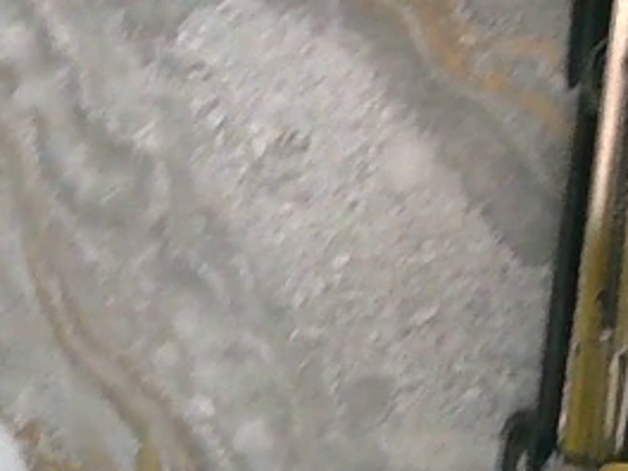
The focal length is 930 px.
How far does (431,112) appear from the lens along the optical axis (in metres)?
0.21

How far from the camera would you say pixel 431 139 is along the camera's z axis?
213 millimetres

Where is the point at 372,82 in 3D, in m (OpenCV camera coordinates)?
(0.014, -0.036, 0.215)

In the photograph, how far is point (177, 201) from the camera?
0.743ft

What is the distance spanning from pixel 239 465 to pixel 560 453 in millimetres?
78

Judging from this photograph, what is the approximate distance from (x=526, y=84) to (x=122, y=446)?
0.425 ft

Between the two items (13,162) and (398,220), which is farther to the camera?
(13,162)

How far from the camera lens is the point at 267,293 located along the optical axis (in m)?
0.22

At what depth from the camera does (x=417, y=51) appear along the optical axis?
0.698 ft

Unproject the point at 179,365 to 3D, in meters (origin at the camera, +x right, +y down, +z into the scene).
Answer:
(-0.032, 0.031, 0.227)

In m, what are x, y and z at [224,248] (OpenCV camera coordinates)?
(-0.021, 0.003, 0.224)

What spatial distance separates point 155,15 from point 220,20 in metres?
0.02

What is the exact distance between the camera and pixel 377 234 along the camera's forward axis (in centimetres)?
21.6

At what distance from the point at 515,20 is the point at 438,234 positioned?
0.05m

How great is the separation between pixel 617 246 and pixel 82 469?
0.14m

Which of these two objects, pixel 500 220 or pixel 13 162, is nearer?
pixel 500 220

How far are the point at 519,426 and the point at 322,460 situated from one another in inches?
1.83

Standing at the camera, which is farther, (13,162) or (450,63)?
(13,162)

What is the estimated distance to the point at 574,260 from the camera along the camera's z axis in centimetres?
18.3

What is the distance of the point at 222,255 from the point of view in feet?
0.74

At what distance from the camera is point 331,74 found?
0.22 metres
